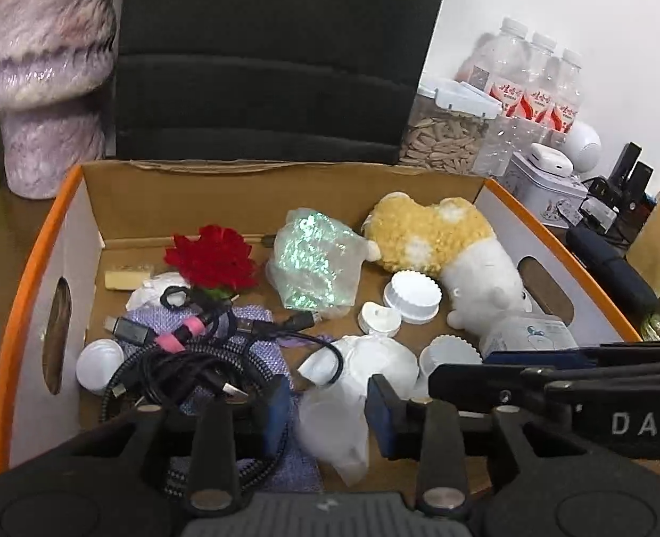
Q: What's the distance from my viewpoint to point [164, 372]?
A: That's 16.9 cm.
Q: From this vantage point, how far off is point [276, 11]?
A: About 26.0 cm from the camera.
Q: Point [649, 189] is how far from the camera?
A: Somewhere near 67.3 cm.
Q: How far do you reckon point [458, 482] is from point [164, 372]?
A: Straight line: 14.7 cm.
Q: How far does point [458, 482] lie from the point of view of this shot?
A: Roughly 6.2 cm.
